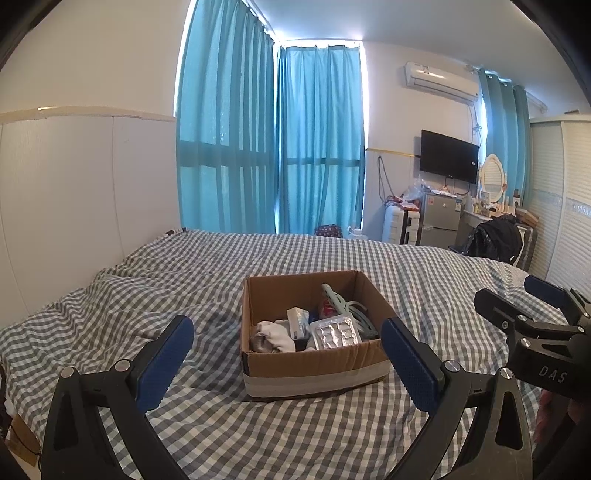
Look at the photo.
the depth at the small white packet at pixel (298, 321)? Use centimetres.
Approx. 34.0 cm

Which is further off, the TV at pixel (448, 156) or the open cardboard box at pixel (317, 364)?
The TV

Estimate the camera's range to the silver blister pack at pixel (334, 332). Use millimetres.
Approx. 311 mm

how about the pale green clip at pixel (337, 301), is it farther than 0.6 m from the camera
No

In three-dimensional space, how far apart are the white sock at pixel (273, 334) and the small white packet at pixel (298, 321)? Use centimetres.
Approx. 5.4 cm

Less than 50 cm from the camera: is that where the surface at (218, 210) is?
No

